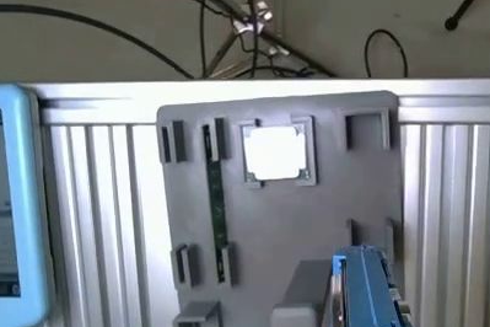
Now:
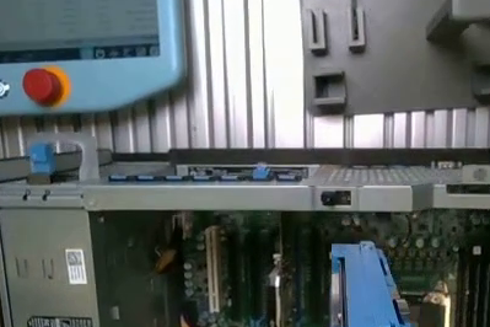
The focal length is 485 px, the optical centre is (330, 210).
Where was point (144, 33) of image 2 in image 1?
[5, 271]
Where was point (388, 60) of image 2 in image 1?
[263, 291]
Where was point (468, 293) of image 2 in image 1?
out of view
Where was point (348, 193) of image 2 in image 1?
out of view
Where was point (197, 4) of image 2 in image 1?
[68, 227]
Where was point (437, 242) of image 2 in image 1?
out of view
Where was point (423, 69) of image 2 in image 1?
hidden
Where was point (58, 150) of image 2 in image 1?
out of view
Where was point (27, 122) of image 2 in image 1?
out of view
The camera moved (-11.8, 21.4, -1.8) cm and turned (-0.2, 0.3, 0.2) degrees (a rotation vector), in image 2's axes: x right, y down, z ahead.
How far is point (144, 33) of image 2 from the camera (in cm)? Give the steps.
In image 1: (5, 271)
Lens distortion: small
Without the rotation = (5, 271) rotated by (0.2, -0.3, -0.2) degrees = (2, 271)
Parallax in y = 271 - 33 = 238 px
Pixels from centre = 271 - 210 = 61 px
Depth = (focal length * move down - pixels from centre * move ahead) / parallax = (485 * 21.4 - 61 * (-1.8)) / 238 = (10379 - (-109.8)) / 238 = 10488.8 / 238 = 44.1 cm
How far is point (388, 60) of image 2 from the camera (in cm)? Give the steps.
In image 1: (263, 291)
Lens distortion: small
Without the rotation = (263, 291) rotated by (0.2, -0.3, -0.2) degrees = (261, 290)
Parallax in y = 290 - 60 = 230 px
Pixels from centre = 290 - 210 = 80 px
Depth = (focal length * move down - pixels from centre * move ahead) / parallax = (485 * 21.4 - 80 * (-1.8)) / 230 = (10379 - (-144)) / 230 = 10523 / 230 = 45.8 cm
